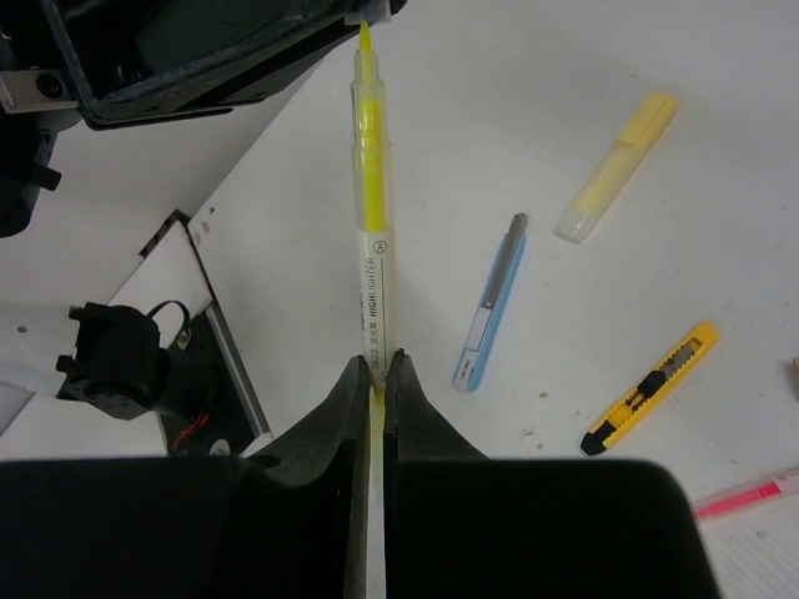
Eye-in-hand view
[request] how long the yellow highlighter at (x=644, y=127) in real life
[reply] Somewhere around 12.0 centimetres.
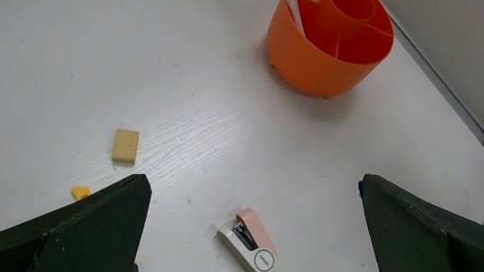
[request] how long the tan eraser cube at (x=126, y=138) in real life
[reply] Somewhere around 3.4 centimetres.
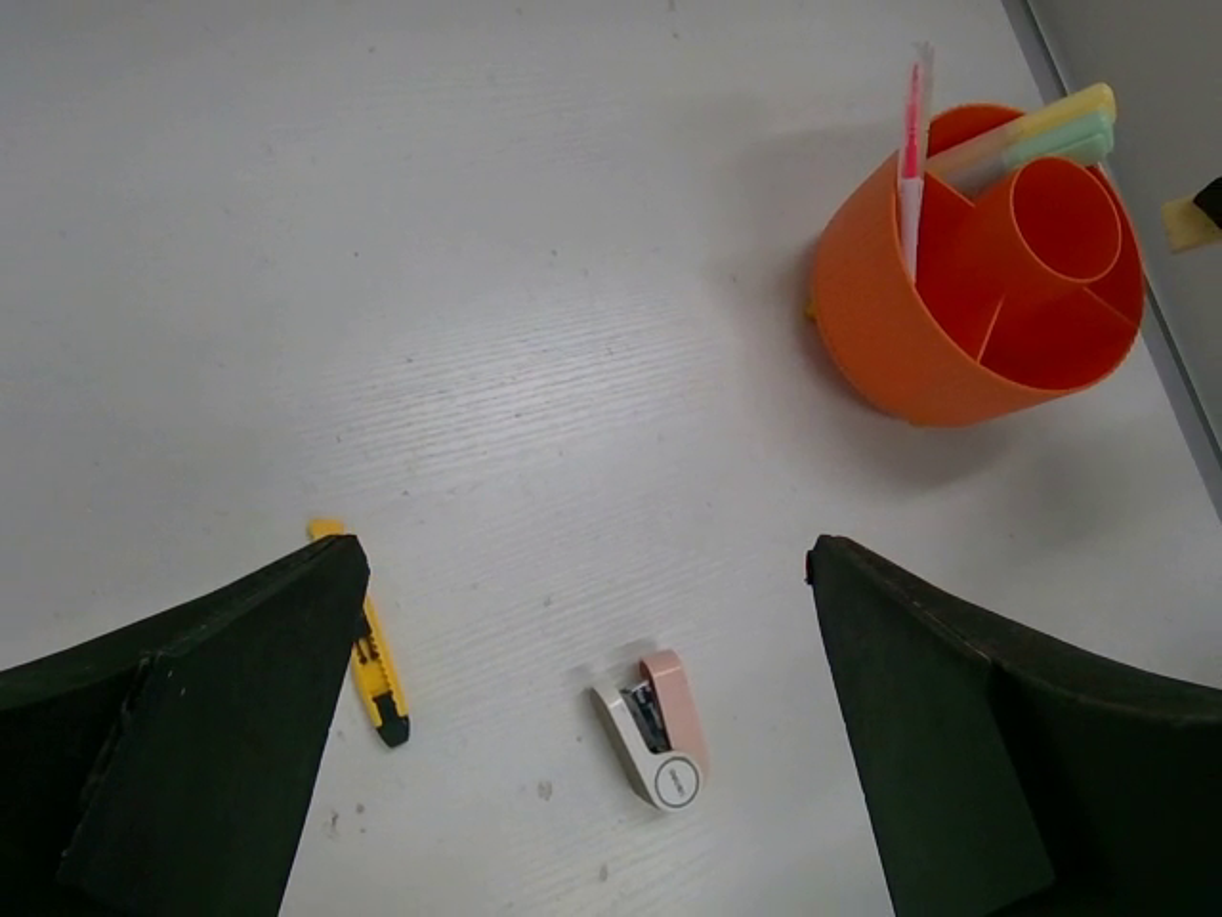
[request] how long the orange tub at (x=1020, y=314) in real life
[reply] Somewhere around 16.1 centimetres.
